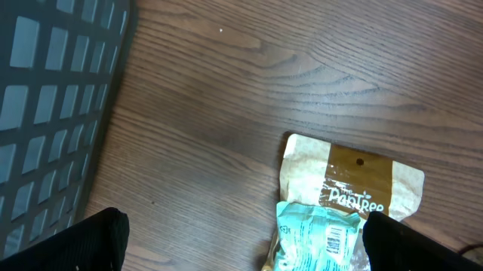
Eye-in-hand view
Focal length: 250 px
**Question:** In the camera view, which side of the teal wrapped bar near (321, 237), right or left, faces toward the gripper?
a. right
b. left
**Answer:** b. left

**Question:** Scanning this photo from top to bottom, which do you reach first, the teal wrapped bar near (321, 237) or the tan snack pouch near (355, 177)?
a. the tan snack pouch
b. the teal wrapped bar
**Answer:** a. the tan snack pouch

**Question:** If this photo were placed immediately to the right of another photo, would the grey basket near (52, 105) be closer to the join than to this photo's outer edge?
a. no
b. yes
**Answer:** b. yes

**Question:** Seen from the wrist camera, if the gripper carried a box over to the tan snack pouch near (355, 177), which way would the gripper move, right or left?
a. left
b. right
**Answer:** b. right

